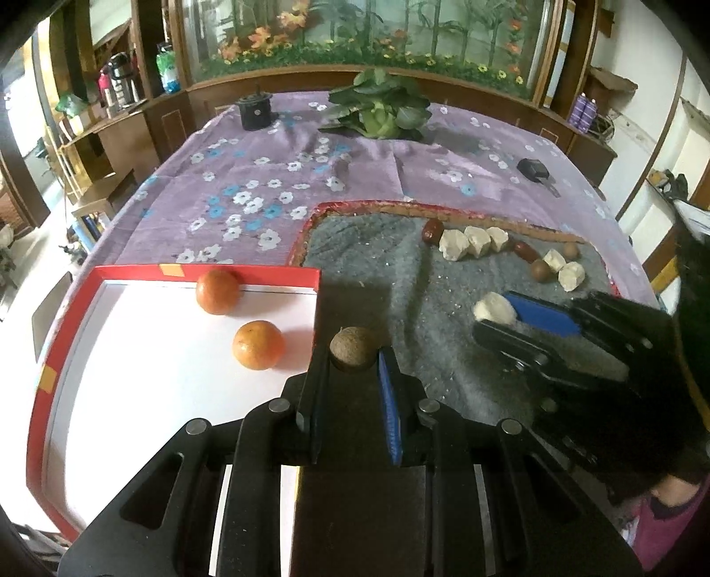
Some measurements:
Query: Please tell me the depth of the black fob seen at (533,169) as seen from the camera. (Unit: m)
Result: Roughly 0.356m.
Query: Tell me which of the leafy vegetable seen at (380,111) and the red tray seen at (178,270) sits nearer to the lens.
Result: I'd say the red tray.
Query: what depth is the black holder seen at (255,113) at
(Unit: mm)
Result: It's about 398mm away.
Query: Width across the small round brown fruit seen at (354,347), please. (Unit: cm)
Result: I'd estimate 2.1cm.
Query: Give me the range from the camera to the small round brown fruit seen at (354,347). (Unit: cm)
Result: The depth is 11.2cm.
